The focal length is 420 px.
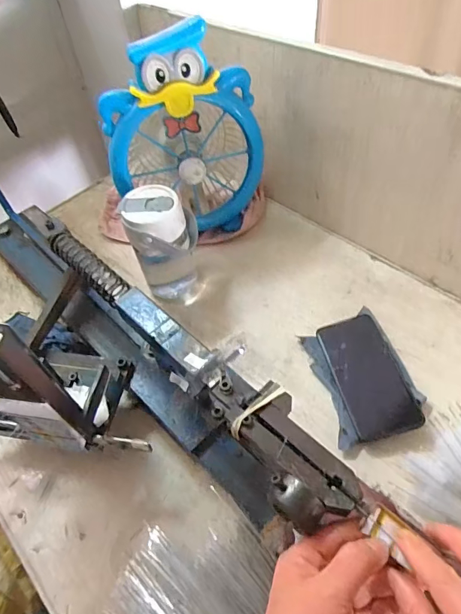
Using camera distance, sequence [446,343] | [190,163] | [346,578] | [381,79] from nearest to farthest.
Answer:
[346,578]
[381,79]
[446,343]
[190,163]

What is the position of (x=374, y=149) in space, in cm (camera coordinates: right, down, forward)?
(19.0, -20.9, 55.1)

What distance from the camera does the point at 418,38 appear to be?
5.792 ft

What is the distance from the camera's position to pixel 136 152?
0.708 m

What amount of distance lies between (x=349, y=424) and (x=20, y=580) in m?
0.437

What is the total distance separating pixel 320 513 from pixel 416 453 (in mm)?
208

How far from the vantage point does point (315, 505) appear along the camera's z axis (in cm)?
30.1

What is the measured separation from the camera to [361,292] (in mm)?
615

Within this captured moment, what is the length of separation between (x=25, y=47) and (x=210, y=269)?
744 millimetres

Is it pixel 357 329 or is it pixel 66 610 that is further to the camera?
pixel 357 329

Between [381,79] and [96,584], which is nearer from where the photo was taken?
[96,584]

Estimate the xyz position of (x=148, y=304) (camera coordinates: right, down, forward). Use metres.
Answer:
(-0.085, -0.002, 0.429)

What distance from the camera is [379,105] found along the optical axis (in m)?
0.509

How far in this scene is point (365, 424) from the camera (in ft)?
1.590

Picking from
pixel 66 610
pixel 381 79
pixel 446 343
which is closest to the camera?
pixel 66 610

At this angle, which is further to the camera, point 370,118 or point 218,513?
point 370,118

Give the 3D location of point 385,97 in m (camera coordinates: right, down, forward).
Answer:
(0.185, -0.251, 0.497)

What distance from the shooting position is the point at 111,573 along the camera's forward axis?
42.6 cm

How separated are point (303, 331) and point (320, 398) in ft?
0.321

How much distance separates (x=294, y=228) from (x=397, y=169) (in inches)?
8.05

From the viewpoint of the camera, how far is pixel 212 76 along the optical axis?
0.542m

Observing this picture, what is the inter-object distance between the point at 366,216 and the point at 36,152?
874 millimetres

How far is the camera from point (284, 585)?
10.89 inches
